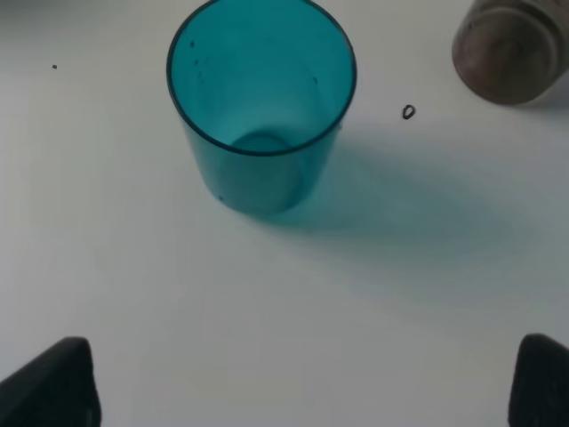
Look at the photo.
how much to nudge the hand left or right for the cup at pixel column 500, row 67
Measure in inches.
4.8 in right, roughly.

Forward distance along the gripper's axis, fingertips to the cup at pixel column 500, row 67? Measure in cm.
Roughly 20.9 cm.

